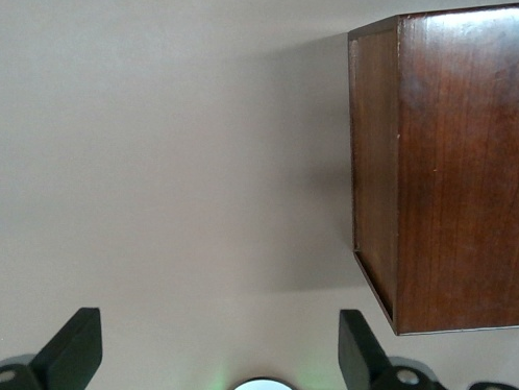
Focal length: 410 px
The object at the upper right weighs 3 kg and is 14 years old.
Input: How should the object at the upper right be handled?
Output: Gently, to avoid scratching its finish
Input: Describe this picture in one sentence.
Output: A dark reddish-brown, box-like wooden object is at the upper right against a plain pale surface, with black gripper fingers along the bottom.
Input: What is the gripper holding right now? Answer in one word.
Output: Nothing
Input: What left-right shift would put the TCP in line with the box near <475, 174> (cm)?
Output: Around 24.3 cm to the right.
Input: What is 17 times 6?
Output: It is 102
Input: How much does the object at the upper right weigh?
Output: It weighs 3 kg.
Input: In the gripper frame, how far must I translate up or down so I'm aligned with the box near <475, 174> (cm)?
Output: The box near <475, 174> is 4.4 cm up.
